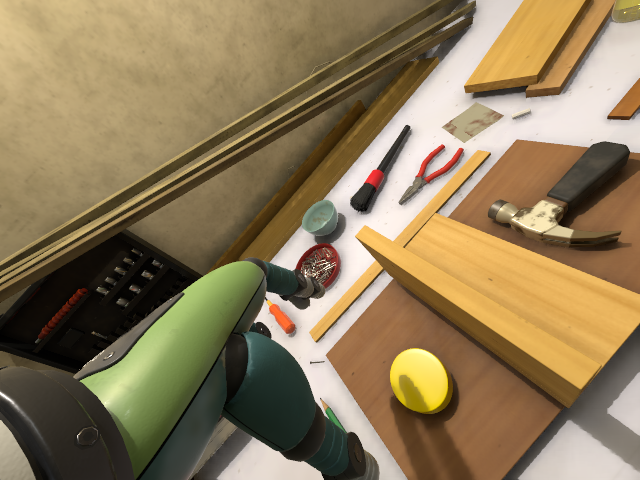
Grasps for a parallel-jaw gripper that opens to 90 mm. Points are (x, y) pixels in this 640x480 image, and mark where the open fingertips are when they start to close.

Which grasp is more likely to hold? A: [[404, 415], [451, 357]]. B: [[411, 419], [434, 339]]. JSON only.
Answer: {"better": "A", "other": "blocked"}

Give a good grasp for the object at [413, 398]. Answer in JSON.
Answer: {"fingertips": [[418, 344], [426, 423]]}

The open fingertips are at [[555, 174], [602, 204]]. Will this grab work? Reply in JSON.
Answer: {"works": true}

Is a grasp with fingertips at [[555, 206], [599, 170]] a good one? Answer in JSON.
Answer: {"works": false, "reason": "too_narrow"}

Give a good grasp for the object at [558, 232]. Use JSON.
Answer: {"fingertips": [[547, 189], [630, 242]]}

